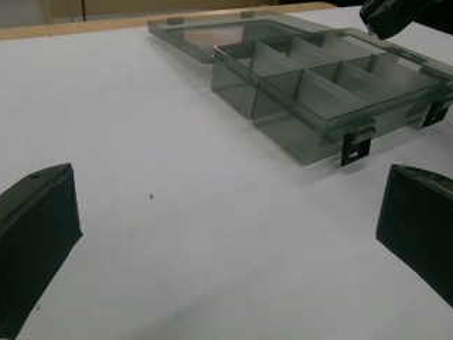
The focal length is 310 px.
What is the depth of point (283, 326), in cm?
14.0
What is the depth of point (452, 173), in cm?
23.6
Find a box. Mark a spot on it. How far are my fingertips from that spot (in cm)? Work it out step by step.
Where the fingertips would meet: at (222, 175), depth ≈ 11.2 cm
Box: at (320, 142), depth ≈ 20.6 cm
Forward = object depth − fingertip depth = 20.6 − 11.2 = 9.4 cm
Right of the fingertips ≈ 7.5 cm
Down from the fingertips ≈ -2.1 cm
Total distance = √(forward² + right² + down²) = √(9.4² + 7.5² + (-2.1)²) = 12.2 cm
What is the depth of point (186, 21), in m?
0.422
